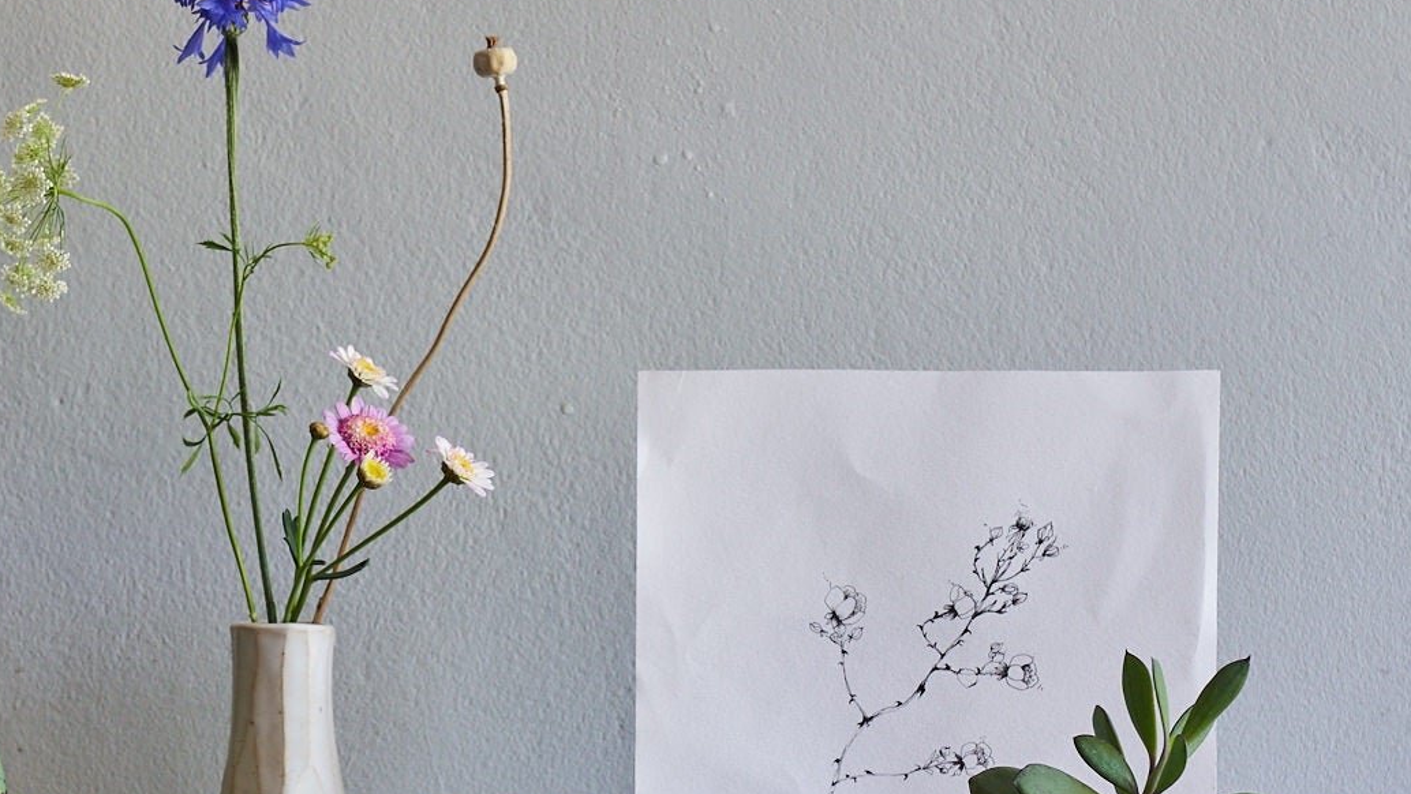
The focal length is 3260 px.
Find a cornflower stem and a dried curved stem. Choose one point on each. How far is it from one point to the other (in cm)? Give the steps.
Cornflower stem: at (240, 348), depth ≈ 109.5 cm
Dried curved stem: at (437, 332), depth ≈ 110.6 cm
Difference in the image plane ≈ 6.7 cm
Depth difference = 110.6 - 109.5 = 1.1 cm
Distance = √(difference in the image plane² + depth difference²) = √(6.7² + 1.1²) = 6.8 cm
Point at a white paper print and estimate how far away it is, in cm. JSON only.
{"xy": [882, 667], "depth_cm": 105.7}
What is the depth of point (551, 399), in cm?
113.8
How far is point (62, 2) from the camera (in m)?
1.14
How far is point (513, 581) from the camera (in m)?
1.14
